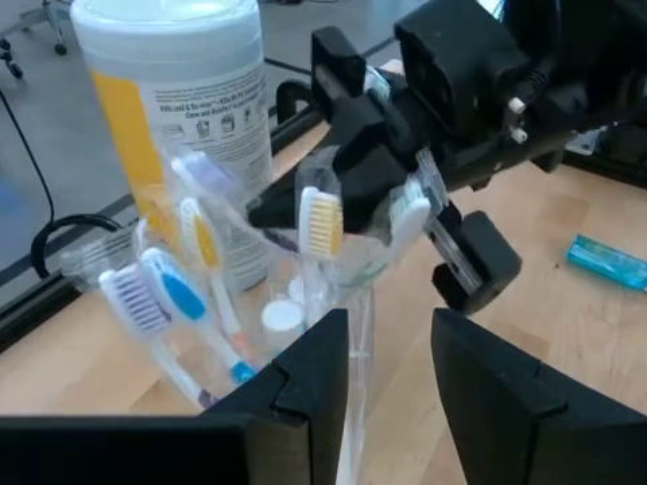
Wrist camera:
To point straight at the round white container @ [171, 49], the robot's hand shifts in its camera picture up.
Measured along the approach axis, the fingertips are short of the round white container @ [171, 49] by 6.0 inches.
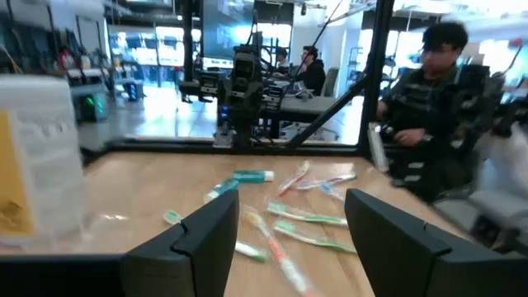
To point straight at the toothbrush @ [244, 248], the robot's hand shifts in its camera picture down.
Measured along the approach axis, the fingertips are short of the toothbrush @ [244, 248] by 7.8 inches.
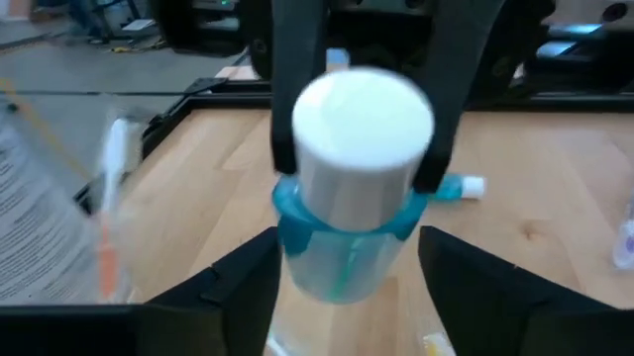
To point straight at the white cap @ [362, 112], the robot's hand shifts in its camera picture up.
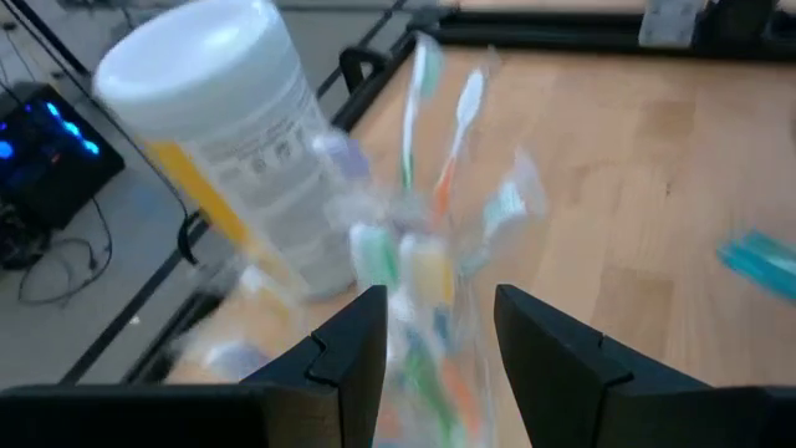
To point straight at the round white container @ [200, 81], the robot's hand shifts in its camera picture up.
